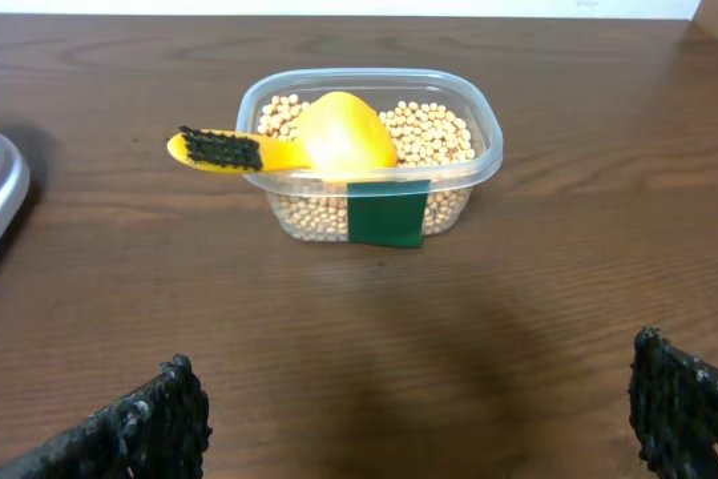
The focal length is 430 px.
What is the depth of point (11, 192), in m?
0.28
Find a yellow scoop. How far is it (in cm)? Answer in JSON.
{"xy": [343, 144], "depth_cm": 23.8}
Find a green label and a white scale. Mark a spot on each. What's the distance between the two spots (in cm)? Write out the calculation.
Green label: pixel (387, 204), depth ≈ 25.4 cm
White scale: pixel (3, 165), depth ≈ 27.7 cm
Difference in the image plane ≈ 25.2 cm
Depth difference = 27.7 - 25.4 = 2.3 cm
Straight-line distance = √(difference in the image plane² + depth difference²) = √(25.2² + 2.3²) = 25.3 cm
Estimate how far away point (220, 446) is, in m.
0.20
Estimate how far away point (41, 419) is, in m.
0.20
